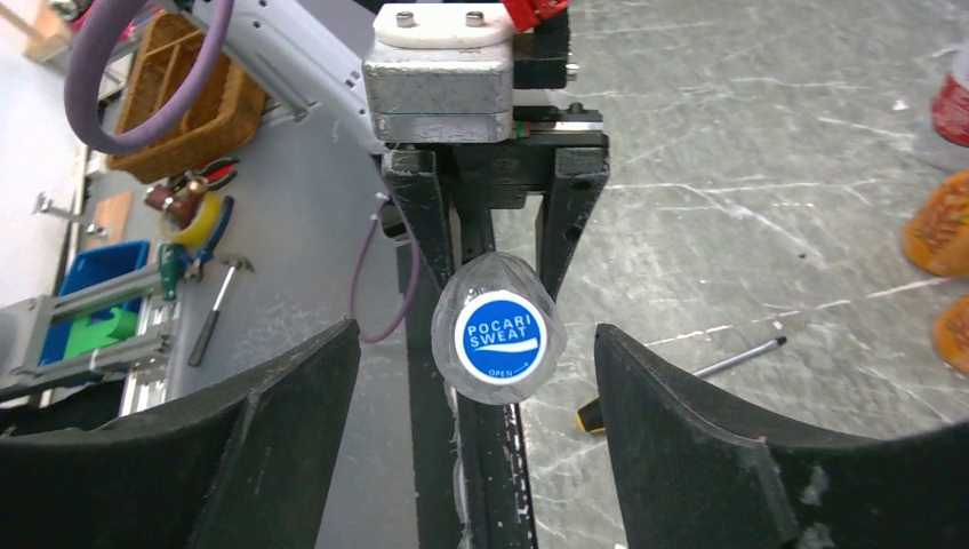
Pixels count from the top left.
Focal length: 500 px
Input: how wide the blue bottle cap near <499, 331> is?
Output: about 3 cm
